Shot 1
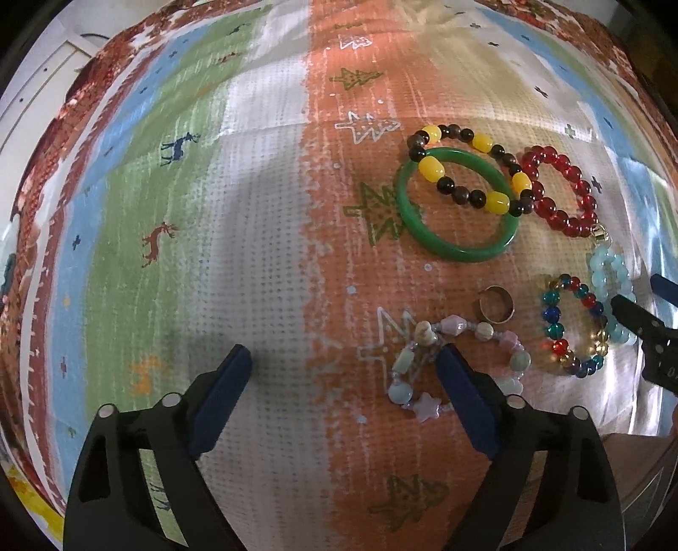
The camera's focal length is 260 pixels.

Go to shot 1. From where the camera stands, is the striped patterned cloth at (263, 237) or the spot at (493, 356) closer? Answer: Closer: the spot at (493, 356)
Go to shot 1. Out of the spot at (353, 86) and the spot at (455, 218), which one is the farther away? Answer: That's the spot at (353, 86).
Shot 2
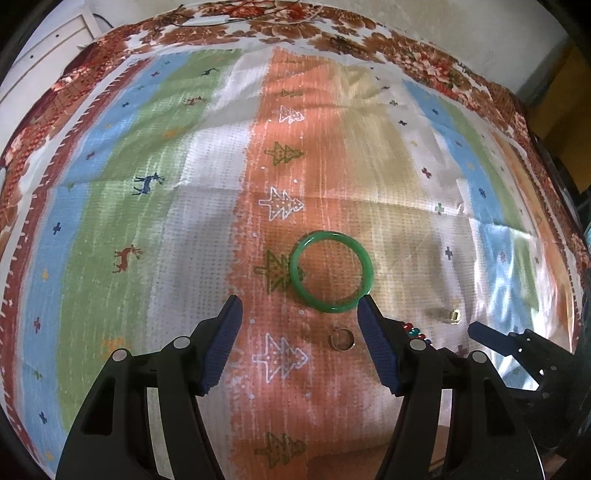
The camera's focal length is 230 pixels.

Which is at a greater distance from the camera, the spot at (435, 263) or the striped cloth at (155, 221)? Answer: The spot at (435, 263), I'd say.
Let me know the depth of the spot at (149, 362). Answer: About 65 mm.
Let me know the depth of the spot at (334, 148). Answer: Looks like 253 mm.
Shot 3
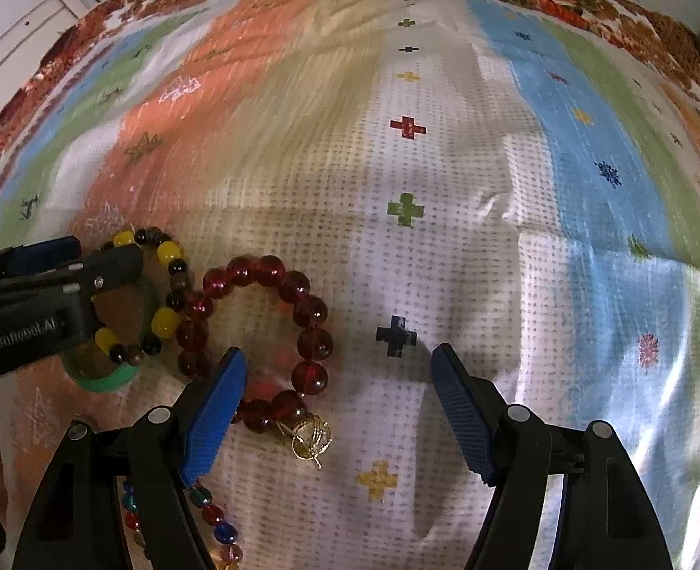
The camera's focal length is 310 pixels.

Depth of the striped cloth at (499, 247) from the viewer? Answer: Depth: 127 mm.
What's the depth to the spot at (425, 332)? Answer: 118 mm or so.
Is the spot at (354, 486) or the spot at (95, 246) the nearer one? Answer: The spot at (354, 486) is the nearer one.
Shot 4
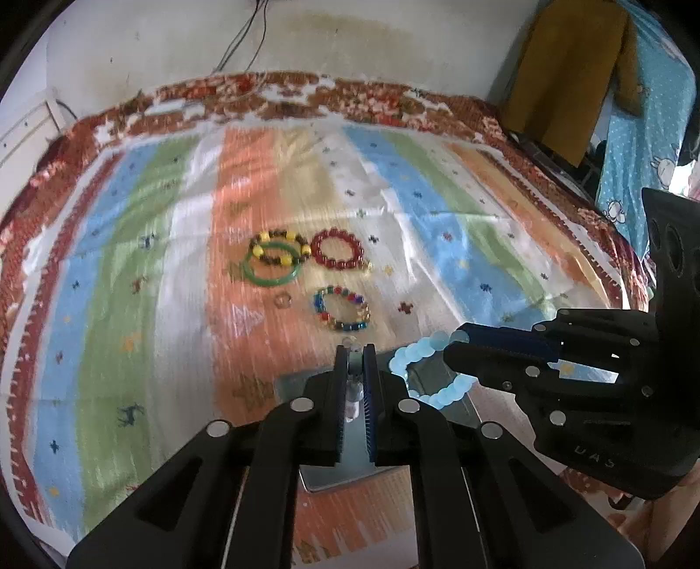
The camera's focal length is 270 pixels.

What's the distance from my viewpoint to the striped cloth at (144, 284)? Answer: The striped cloth at (144, 284) sits about 262 mm away.
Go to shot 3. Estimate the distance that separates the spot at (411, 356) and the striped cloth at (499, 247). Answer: Around 62 mm, point to point.
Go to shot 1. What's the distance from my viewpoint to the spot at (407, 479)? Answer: Roughly 95 mm from the viewpoint.
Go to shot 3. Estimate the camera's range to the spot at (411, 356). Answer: The depth is 115 mm.
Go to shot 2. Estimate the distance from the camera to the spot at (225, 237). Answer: 186 mm from the camera.
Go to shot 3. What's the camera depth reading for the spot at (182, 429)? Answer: The depth is 68 mm.
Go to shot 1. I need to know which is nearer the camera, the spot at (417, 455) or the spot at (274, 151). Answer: Going with the spot at (417, 455).
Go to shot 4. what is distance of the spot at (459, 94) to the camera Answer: 958 mm.
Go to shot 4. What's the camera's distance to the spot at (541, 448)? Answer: Estimated at 70 mm.
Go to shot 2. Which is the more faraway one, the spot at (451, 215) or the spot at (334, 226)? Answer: The spot at (451, 215) is deeper.
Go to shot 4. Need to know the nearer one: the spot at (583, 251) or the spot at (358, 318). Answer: Closer: the spot at (358, 318)
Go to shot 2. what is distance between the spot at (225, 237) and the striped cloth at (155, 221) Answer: Around 71 mm, point to point.
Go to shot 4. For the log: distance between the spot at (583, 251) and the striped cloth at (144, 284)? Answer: It comes to 946 mm.
